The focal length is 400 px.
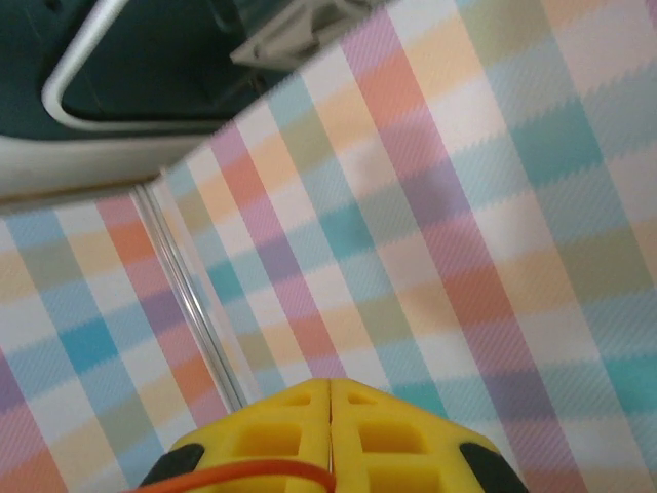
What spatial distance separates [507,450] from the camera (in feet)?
2.213

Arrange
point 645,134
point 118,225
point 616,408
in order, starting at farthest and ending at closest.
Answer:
1. point 118,225
2. point 616,408
3. point 645,134

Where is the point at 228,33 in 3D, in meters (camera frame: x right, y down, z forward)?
(-0.689, -1.551, 2.897)

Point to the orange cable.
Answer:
(236, 473)

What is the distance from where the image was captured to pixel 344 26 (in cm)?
289.2

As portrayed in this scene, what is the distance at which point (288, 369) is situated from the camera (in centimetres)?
89.4

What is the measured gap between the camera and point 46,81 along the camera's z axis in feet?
7.066

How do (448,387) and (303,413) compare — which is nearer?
(303,413)

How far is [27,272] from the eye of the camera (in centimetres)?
74.8

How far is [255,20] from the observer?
2846 millimetres

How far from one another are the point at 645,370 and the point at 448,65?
499 millimetres

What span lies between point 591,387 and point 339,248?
0.447 meters

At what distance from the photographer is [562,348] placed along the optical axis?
1.934 feet

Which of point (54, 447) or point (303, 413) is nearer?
point (303, 413)

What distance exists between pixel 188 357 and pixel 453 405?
0.597 metres

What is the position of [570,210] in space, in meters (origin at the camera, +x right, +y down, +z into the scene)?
(0.333, -0.051, 0.540)

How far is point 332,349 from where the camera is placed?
81.6 cm

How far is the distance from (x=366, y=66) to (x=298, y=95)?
0.451ft
